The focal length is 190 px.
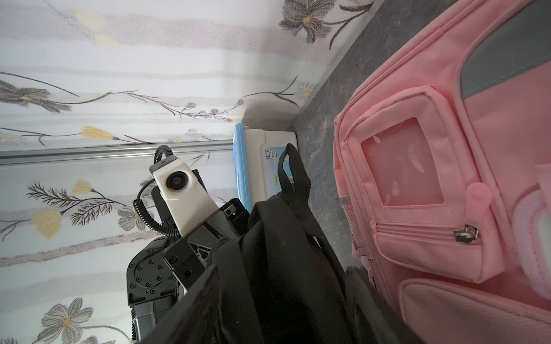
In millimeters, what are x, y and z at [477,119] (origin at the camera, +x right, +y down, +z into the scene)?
(137, -31, 132)

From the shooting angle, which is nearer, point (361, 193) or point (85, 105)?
point (361, 193)

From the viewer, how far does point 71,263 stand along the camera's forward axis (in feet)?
1.968

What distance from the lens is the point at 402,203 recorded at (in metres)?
0.200

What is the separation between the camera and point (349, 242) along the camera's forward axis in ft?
1.269

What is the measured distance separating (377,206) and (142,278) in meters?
0.310

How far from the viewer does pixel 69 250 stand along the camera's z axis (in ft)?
1.982

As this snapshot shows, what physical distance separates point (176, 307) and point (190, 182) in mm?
147

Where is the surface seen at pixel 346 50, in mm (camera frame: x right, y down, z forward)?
(121, -194, 342)

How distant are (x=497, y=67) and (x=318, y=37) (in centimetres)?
29.6

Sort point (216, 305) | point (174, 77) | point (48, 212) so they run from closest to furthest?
1. point (216, 305)
2. point (174, 77)
3. point (48, 212)

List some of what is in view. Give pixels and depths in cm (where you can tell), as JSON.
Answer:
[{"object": "label", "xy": [273, 158]}, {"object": "box", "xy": [262, 178], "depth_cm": 54.6}]

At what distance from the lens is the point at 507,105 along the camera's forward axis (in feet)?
0.385

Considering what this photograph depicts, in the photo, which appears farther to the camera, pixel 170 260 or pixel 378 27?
pixel 378 27

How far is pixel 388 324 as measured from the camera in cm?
6.4

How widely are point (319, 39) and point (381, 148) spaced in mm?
256

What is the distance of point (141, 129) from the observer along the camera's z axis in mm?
595

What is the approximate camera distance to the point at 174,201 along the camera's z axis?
198 mm
